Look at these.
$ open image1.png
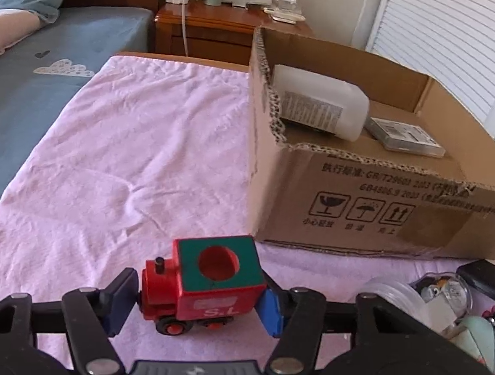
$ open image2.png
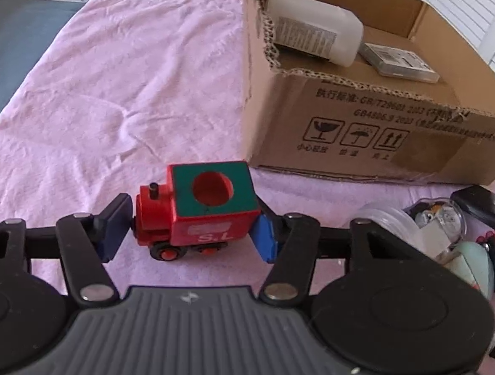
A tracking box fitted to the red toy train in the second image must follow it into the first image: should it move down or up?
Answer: down
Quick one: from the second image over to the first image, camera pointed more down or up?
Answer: up
